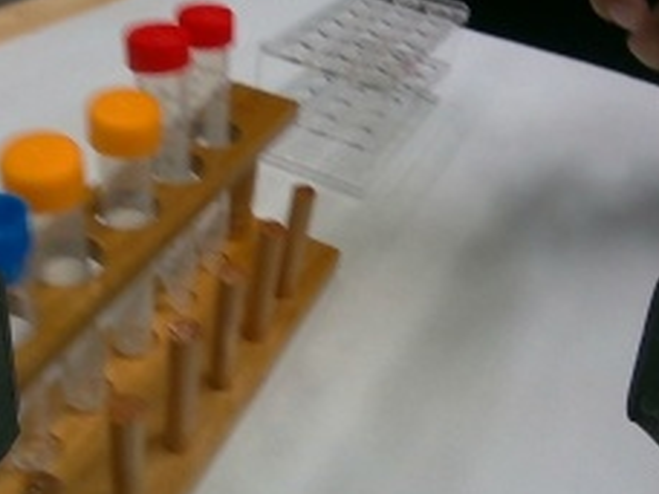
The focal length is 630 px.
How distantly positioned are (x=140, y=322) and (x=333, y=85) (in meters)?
0.187

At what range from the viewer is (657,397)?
85 millimetres

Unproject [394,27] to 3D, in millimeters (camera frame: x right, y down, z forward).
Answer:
(40, -139, 410)

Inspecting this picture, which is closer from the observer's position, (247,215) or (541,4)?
(247,215)

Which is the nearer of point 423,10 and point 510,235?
point 510,235

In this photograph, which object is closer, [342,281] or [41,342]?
[41,342]

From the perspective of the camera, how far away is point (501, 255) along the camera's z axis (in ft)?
1.177

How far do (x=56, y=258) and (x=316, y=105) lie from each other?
232mm

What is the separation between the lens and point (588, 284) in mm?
352

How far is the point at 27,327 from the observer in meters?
0.157

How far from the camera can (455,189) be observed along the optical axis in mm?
404

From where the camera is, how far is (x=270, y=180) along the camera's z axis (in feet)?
1.247

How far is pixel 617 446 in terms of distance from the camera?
27.1 cm

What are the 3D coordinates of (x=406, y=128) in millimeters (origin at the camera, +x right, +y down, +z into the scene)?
(53, -83, 456)

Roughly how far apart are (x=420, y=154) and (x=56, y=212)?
1.025 ft

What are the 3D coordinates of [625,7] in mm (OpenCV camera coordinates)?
(127, -103, 289)

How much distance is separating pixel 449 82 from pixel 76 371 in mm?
410

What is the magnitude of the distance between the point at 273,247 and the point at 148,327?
0.195ft

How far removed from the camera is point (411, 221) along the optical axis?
0.371 metres

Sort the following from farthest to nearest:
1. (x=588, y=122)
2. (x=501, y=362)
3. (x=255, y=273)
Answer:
(x=588, y=122) → (x=501, y=362) → (x=255, y=273)

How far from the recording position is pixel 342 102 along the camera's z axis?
14.11 inches

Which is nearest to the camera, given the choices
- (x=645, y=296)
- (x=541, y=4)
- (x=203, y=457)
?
(x=203, y=457)

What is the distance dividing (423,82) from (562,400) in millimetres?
276
